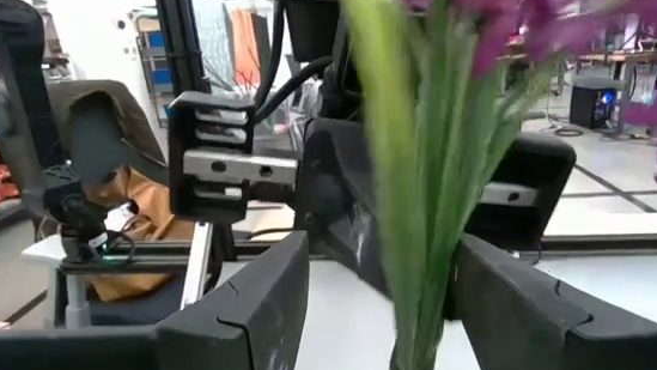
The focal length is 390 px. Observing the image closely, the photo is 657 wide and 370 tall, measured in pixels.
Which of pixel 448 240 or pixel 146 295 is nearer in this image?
pixel 448 240

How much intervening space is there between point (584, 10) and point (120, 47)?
423.4 centimetres

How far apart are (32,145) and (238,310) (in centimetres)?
65.8

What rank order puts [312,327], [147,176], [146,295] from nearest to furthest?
[312,327] → [146,295] → [147,176]

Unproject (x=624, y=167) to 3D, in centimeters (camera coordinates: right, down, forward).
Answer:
(270.0, -16.4, 340.8)

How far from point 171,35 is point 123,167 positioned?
3.056 ft

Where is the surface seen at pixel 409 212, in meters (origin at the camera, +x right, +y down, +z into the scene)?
(0.019, 0.006, 0.089)

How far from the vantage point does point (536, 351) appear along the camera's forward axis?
64mm

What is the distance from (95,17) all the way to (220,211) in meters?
4.16

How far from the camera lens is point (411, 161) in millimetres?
87

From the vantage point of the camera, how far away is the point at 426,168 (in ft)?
0.30

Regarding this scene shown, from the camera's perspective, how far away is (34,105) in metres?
0.55

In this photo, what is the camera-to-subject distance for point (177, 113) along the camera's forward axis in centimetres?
15.7

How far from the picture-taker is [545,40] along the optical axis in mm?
82

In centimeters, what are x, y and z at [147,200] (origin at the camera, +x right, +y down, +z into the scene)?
(-58.8, 5.0, 128.7)

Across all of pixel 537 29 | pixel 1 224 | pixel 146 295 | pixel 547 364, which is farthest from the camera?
pixel 1 224

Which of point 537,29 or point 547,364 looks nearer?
point 547,364

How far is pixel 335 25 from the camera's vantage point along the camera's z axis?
21.3 cm

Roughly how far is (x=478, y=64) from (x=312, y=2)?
0.15 metres

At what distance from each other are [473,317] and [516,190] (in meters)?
0.12

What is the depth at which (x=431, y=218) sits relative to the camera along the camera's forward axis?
96 millimetres

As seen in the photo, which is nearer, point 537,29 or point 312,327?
point 537,29

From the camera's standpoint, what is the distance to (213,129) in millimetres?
167
